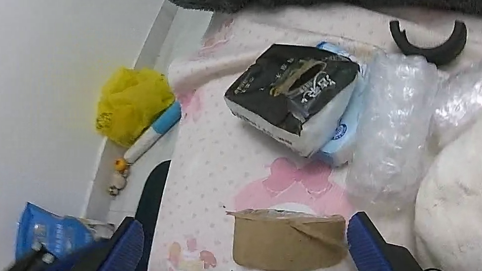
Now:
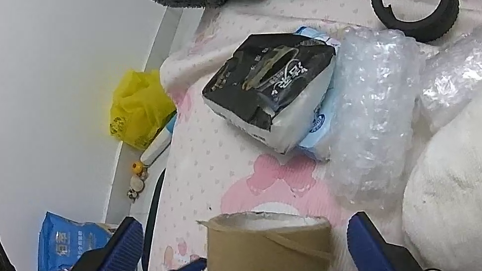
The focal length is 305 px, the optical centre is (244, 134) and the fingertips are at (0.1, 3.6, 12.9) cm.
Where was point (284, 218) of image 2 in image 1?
[304, 215]
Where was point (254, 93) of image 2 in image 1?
[285, 99]
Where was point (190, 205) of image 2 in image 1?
[200, 203]
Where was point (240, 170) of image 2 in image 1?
[256, 171]
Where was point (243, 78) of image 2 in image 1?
[269, 85]
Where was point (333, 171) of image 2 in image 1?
[357, 174]
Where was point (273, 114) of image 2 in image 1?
[303, 120]
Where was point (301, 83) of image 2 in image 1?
[329, 94]
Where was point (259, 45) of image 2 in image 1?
[283, 54]
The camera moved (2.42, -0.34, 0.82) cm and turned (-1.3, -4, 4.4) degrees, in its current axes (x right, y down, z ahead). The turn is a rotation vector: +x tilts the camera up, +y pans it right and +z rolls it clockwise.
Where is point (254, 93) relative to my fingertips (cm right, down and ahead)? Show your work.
Match in image 1: (285, 99)
Lens distortion: small
Without the rotation = (285, 99) rotated by (1.3, 4, -4.4) degrees = (304, 88)
Parallax in x = 304 - 254 = 50 px
Pixels from centre = 304 - 244 = 60 px
Depth = (focal length · move right - pixels from centre · move ahead) / parallax = (305 · 2.42 - 60 · 0.82) / 50 = (738.1 - 49.2) / 50 = 688.9 / 50 = 13.8 cm
Right of the camera = (x - centre x) · depth / focal length = (254 - 244) · 13.8 / 305 = 0.5 cm
Down from the camera = (y - centre y) · depth / focal length = (93 - 134) · 13.8 / 305 = -1.9 cm
From the fingertips = (right, down, depth) - fingertips = (0.5, -1.9, 13.8) - (0.1, 3.6, 12.9) = (0.4, -5.5, 0.9) cm
If I closed now, would that point be between the fingertips? no
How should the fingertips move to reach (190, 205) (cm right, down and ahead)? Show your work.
Match in image 1: (200, 203)
Lens distortion: small
Without the rotation = (200, 203) rotated by (1.3, 4, -4.4) degrees = (227, 198)
Parallax in x = 227 - 190 = 37 px
Pixels from centre = 227 - 244 = -17 px
Depth = (focal length · move right - pixels from centre · move ahead) / parallax = (305 · 2.42 - (-17) · 0.82) / 37 = (738.1 - (-13.94)) / 37 = 752.04 / 37 = 20.3 cm
Right of the camera ≈ -3.7 cm
Down from the camera ≈ 4.9 cm
From the fingertips = (right, down, depth) - fingertips = (-3.7, 4.9, 20.3) - (0.1, 3.6, 12.9) = (-3.8, 1.3, 7.4) cm
If I closed now, would that point be between the fingertips? no
